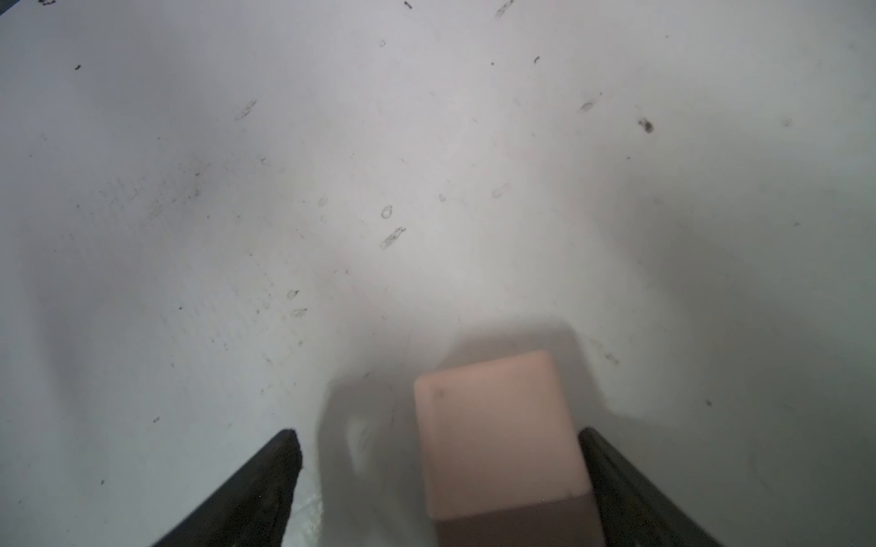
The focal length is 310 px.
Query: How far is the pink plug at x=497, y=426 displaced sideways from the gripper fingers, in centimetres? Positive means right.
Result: 1.7
